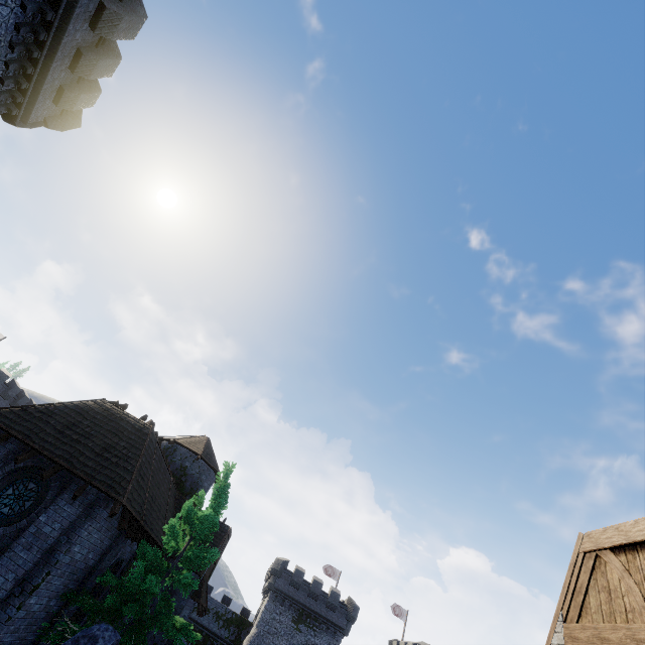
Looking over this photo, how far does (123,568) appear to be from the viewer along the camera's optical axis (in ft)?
52.2

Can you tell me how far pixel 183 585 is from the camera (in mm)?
12484

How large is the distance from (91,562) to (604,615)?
53.2 feet

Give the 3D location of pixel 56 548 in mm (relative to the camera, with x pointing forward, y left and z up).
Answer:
(10789, 8884, -7569)

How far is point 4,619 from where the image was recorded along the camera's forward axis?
31.2 feet

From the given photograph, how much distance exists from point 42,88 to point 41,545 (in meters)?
18.3

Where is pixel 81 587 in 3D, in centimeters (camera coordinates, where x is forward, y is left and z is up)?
(1245, 931, -1021)

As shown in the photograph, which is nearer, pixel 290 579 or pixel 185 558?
pixel 185 558

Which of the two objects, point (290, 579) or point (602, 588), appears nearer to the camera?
point (602, 588)

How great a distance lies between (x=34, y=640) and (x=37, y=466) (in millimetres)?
5798

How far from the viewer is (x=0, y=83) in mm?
13289

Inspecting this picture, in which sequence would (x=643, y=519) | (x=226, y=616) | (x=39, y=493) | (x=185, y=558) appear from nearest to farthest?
(x=643, y=519), (x=39, y=493), (x=185, y=558), (x=226, y=616)

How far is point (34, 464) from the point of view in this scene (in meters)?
12.3

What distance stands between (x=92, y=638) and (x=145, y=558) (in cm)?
282

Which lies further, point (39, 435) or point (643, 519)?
point (39, 435)

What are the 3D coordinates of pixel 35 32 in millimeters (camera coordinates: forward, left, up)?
(11805, 10495, 10606)

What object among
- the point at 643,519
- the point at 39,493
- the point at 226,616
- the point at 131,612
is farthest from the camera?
the point at 226,616

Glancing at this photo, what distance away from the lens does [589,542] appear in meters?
6.91

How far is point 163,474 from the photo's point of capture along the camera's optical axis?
1844 centimetres

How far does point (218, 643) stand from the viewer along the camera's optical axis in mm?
38031

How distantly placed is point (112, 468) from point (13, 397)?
143ft

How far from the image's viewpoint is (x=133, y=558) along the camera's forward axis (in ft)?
53.2

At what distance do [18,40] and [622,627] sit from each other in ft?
78.0
